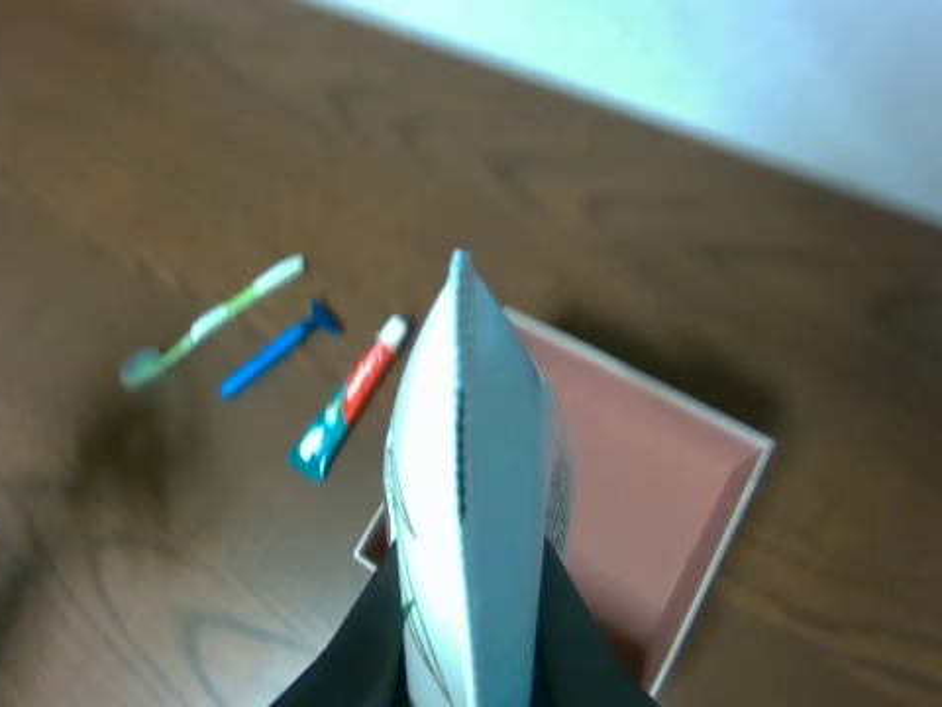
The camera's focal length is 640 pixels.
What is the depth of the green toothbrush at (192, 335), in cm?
56.8
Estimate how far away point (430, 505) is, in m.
0.070
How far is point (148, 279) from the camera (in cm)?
60.0
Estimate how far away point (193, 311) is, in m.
0.581
